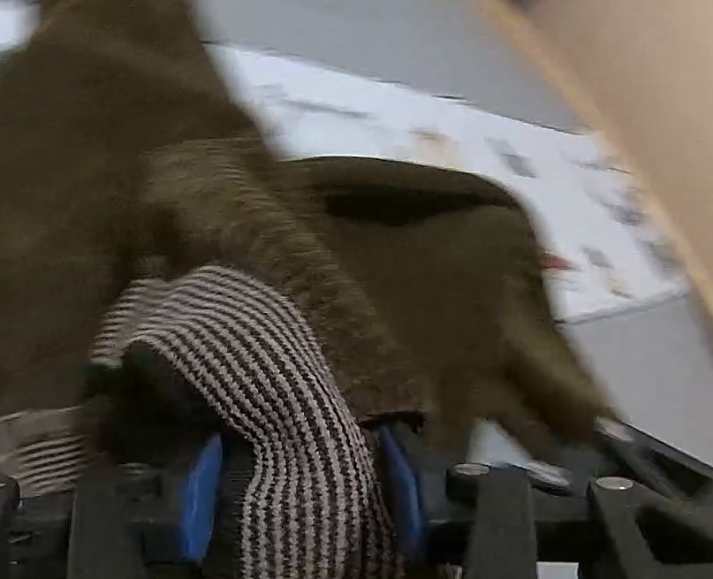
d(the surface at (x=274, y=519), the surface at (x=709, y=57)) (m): 1.49
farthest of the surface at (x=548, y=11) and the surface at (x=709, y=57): surface at (x=548, y=11)
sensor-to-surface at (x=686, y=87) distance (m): 1.29
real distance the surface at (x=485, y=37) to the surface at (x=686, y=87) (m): 0.55
